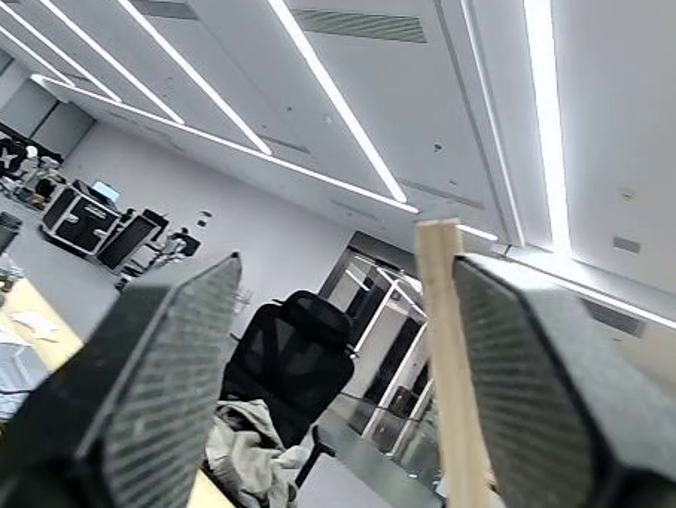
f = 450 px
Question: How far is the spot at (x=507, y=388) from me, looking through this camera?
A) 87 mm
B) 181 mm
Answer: A

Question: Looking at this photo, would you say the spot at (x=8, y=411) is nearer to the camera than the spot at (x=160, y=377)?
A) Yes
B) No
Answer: B

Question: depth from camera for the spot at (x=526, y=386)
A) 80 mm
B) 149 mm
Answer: A

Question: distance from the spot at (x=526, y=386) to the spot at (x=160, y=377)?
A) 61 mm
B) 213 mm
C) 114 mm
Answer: A

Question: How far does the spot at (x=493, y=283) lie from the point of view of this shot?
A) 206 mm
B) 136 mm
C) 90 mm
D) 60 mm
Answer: C

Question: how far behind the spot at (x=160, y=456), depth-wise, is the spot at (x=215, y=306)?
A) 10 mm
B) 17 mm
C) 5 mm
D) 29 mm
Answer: D

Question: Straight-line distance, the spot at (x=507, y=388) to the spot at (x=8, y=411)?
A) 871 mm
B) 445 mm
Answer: A

